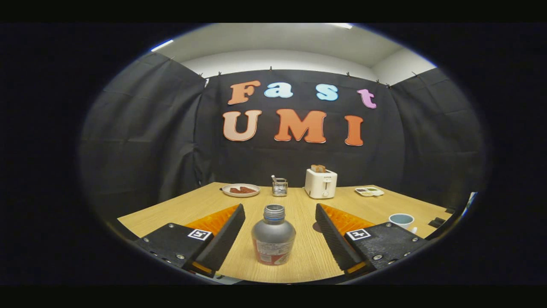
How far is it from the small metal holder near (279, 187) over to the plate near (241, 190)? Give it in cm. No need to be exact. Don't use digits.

Twenty-one centimetres.

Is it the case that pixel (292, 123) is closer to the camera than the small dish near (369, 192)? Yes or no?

No.

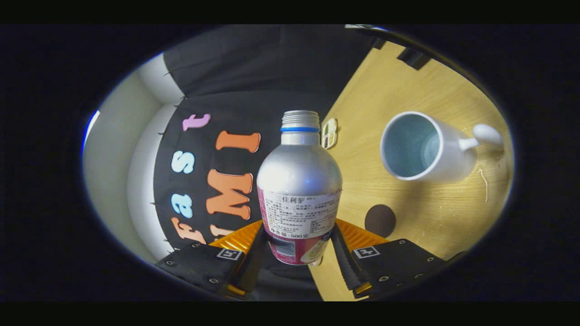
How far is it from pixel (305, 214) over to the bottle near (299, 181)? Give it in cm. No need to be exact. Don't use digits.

Three centimetres.

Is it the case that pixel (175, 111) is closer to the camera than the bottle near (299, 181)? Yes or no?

No.

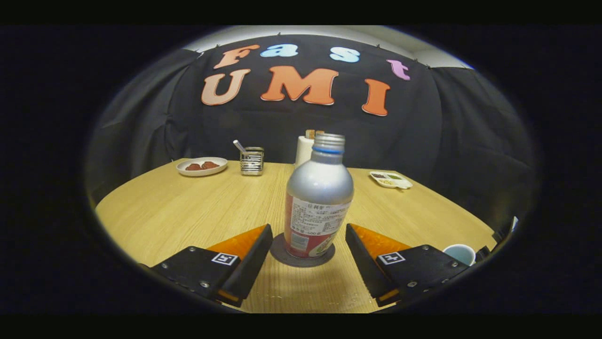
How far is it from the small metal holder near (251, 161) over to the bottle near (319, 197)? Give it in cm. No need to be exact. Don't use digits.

Forty-two centimetres.

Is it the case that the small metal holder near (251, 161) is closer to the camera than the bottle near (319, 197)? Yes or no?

No.

